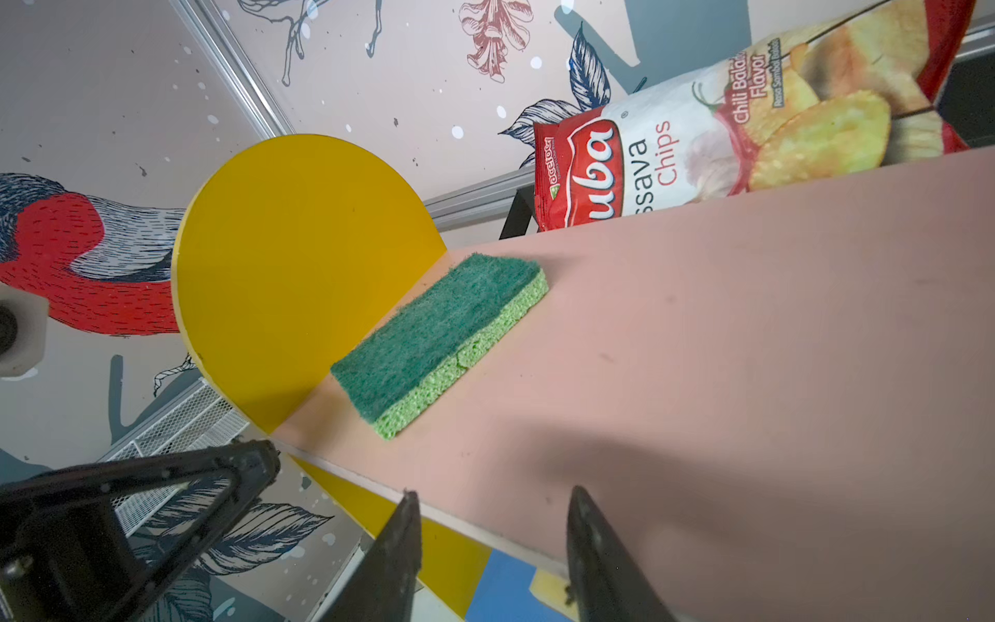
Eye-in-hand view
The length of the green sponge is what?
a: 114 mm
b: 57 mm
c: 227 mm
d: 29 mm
a

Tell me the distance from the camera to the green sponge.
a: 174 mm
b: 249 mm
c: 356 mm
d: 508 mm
a

